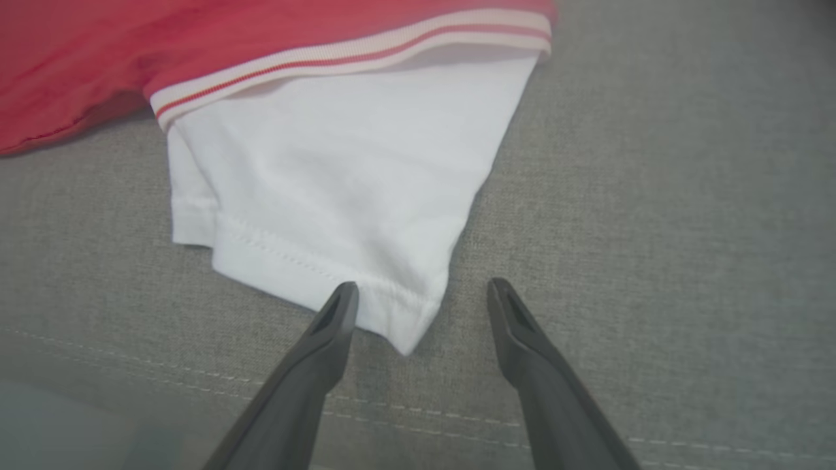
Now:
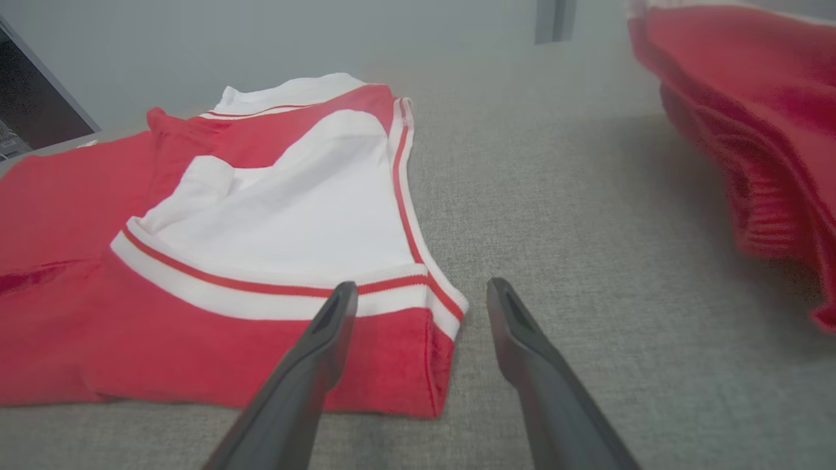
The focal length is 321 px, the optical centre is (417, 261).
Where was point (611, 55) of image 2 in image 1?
out of view
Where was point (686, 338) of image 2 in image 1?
[757, 45]
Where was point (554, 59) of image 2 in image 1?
out of view
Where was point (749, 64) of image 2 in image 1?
out of view
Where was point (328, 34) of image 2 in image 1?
out of view
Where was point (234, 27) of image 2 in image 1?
out of view
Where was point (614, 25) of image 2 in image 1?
out of view
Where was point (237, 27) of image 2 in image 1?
out of view
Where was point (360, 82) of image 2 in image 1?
out of view
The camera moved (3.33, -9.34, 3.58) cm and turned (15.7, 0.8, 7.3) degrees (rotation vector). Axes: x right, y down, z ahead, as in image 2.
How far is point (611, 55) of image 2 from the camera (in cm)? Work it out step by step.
Match in image 1: out of view, so can't triangulate
Depth by eye ≈ 23.9 cm
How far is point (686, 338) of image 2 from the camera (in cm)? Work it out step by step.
Match in image 1: (757, 45)
Lens distortion: too large to triangulate
Depth by eye ≈ 10.7 cm
